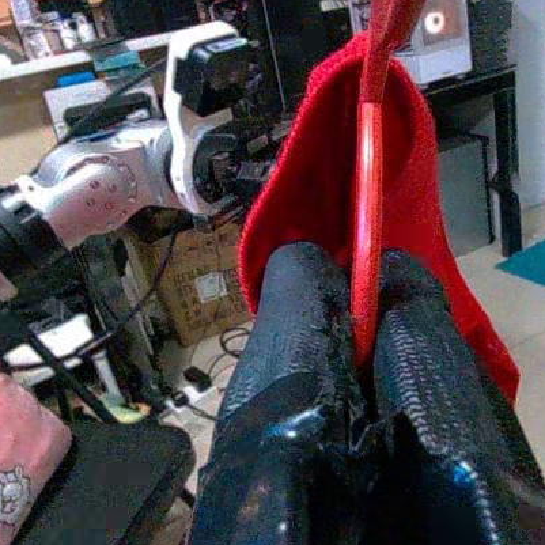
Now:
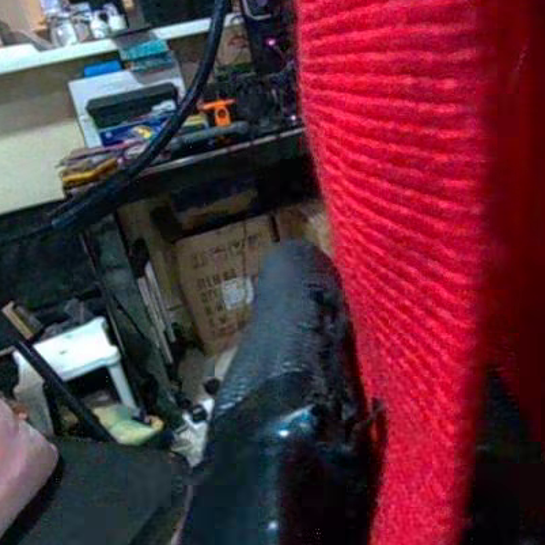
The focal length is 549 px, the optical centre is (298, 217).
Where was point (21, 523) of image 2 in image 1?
[48, 491]
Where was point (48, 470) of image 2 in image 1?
[66, 447]
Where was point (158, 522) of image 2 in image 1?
[166, 483]
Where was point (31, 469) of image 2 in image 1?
[55, 446]
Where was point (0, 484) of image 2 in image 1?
[33, 457]
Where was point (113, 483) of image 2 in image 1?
[124, 454]
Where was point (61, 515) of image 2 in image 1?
[83, 483]
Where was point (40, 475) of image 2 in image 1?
[60, 451]
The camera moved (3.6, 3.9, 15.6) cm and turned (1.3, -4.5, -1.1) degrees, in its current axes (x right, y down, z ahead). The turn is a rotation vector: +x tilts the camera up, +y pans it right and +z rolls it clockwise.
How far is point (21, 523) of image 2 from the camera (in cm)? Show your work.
In image 1: (48, 491)
Lens distortion: small
With the camera's turn undone = (48, 491) rotated by (-1.3, 4.5, 1.1) degrees = (91, 493)
Disparity in x = 91 − 21 = 70 px
Pixels from centre = 91 − 298 = -207 px
Depth = (focal length × move right − pixels from centre × move ahead) ÷ disparity = (549 × 3.6 − (-207) × 15.6) ÷ 70 = (1976.4 − (-3229.2)) ÷ 70 = 5205.6 ÷ 70 = 74.4 cm
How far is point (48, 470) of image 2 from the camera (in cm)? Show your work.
In image 1: (66, 447)
Lens distortion: small
With the camera's turn undone = (66, 447) rotated by (-1.3, 4.5, 1.1) degrees = (109, 451)
Disparity in x = 109 − 48 = 61 px
Pixels from centre = 109 − 298 = -189 px
Depth = (focal length × move right − pixels from centre × move ahead) ÷ disparity = (549 × 3.6 − (-189) × 15.6) ÷ 61 = (1976.4 − (-2948.4)) ÷ 61 = 4924.8 ÷ 61 = 80.7 cm
